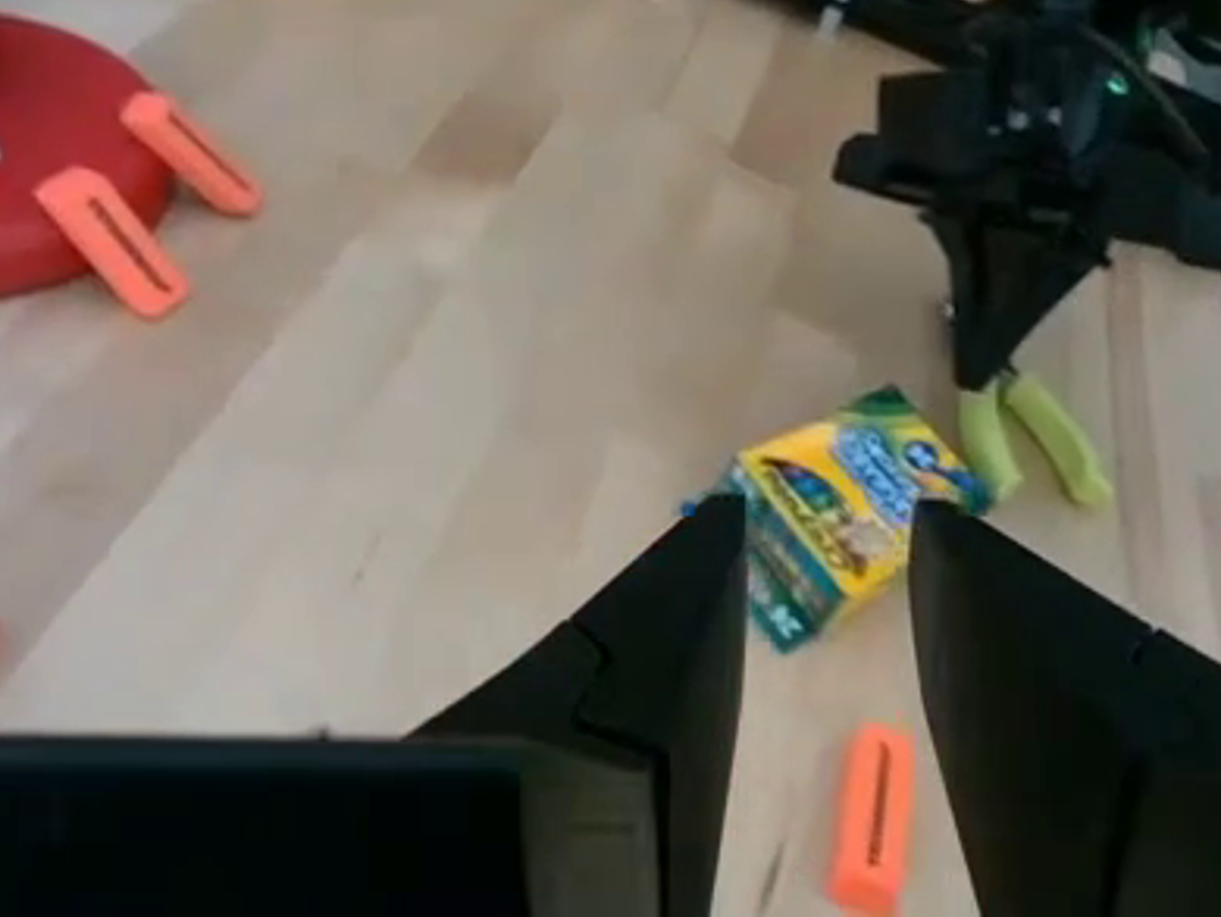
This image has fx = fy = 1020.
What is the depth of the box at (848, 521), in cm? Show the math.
Real size ≈ 7.2 cm
Edge pixels: (789, 432), (888, 581)
Size in the image = √((888 - 789)² + (581 - 432)²) = 179 px
Depth = focal length × real size / size in the image = 1020 × 7.2 / 179 = 41.0 cm
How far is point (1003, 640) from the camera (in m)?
0.077
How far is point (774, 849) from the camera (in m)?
0.333
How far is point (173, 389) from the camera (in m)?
0.372
